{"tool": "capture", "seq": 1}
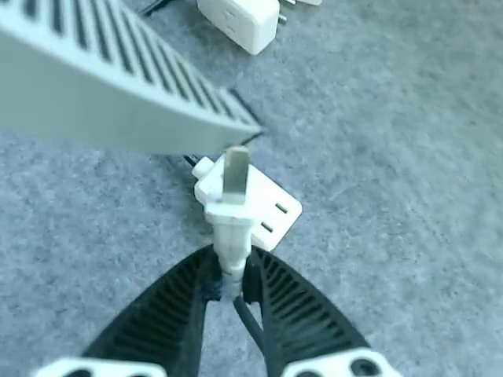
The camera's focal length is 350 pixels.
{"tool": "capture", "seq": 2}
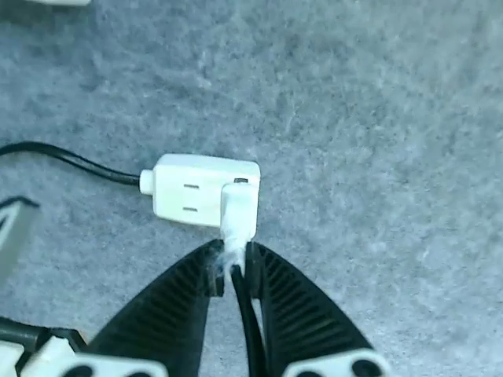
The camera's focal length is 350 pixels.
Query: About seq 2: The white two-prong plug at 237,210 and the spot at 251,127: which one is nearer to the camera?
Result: The white two-prong plug at 237,210.
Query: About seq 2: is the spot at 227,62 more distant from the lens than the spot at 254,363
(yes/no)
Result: Yes.
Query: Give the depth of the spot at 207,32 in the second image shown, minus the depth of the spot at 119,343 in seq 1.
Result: 2.7 inches.
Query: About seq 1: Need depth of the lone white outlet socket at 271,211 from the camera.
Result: ~6.7 inches.
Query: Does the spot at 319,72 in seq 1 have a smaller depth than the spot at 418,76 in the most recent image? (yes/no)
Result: No.
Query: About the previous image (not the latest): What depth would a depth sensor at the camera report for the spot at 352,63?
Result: ~8.6 inches.
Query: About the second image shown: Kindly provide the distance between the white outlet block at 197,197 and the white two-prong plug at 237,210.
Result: ~1.5 inches.
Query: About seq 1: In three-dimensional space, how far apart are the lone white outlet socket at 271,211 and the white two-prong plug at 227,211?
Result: ~2.9 inches.
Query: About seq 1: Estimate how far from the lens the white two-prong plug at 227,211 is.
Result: ~3.9 inches.
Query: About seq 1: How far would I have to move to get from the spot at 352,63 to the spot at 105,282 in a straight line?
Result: ~7.3 inches.
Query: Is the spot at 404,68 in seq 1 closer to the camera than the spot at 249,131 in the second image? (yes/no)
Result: No.
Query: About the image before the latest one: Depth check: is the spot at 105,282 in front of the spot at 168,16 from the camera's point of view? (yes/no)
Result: Yes.
